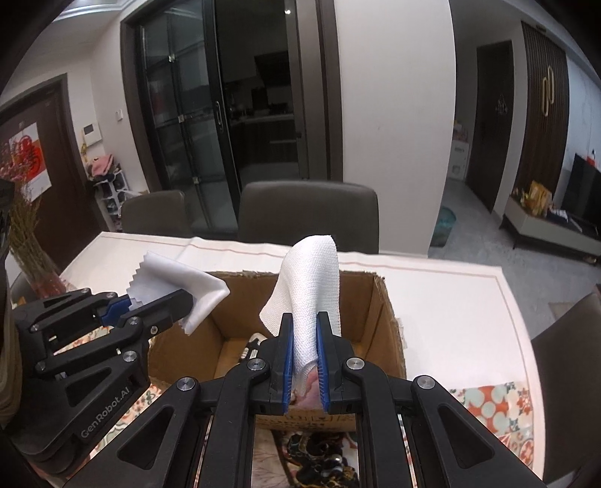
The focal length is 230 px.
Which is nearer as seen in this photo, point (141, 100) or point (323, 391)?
point (323, 391)

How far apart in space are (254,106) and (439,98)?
118.38 inches

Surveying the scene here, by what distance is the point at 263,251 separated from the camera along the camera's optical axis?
1.744 ft

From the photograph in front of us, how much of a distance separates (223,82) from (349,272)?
148.2cm

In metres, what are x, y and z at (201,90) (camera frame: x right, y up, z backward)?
(-0.667, 1.090, -1.094)

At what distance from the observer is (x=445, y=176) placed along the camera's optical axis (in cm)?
105.1

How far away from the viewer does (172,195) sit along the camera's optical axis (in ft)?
2.046

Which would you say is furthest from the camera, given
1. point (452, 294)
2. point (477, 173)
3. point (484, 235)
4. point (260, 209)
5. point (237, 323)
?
point (477, 173)

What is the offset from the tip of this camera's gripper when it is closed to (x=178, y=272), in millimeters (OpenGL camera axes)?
(-79, 28, 0)

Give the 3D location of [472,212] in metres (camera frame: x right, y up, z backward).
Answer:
(1.852, 0.506, -2.020)

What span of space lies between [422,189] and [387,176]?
21.7cm

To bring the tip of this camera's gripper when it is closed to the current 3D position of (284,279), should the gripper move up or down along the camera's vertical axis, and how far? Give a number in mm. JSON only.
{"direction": "up", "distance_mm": 24}

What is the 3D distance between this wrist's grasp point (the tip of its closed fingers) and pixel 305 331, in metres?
0.024

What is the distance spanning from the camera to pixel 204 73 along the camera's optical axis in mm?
1007

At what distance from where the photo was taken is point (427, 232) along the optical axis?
1.307 metres

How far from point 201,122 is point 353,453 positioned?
5.701ft

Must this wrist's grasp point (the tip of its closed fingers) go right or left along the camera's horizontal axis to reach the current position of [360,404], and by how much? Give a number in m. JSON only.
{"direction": "right", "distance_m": 0.018}

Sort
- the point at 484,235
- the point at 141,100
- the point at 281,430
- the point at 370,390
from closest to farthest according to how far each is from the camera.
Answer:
the point at 370,390 < the point at 281,430 < the point at 141,100 < the point at 484,235

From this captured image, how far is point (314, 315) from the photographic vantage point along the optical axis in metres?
0.112

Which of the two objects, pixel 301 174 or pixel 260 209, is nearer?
pixel 260 209

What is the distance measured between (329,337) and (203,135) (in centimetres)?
167.0

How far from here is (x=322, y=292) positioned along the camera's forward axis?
0.125 m

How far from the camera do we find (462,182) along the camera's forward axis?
268.1 cm

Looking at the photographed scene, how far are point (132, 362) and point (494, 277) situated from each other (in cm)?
61.0

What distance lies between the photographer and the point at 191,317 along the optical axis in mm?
137

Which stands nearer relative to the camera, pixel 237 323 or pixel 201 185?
pixel 237 323

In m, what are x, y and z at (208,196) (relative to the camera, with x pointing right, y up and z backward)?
(-0.756, 0.495, -1.677)
